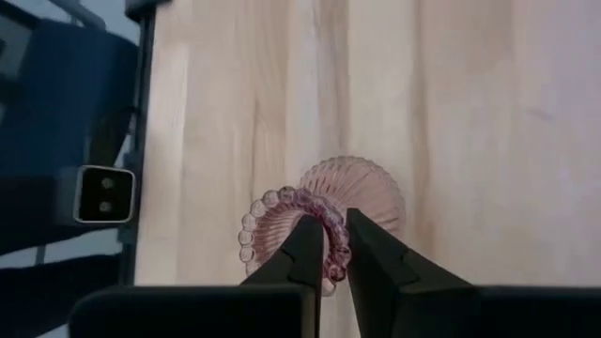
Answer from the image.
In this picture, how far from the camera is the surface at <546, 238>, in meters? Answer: ~0.15 meters
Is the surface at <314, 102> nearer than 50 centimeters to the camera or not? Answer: Yes
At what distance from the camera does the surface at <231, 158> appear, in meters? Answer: ~0.23 meters
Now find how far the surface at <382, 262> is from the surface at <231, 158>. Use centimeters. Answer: ~18 centimeters
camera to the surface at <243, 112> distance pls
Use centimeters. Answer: ~23 centimeters
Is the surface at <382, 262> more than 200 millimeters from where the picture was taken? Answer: No
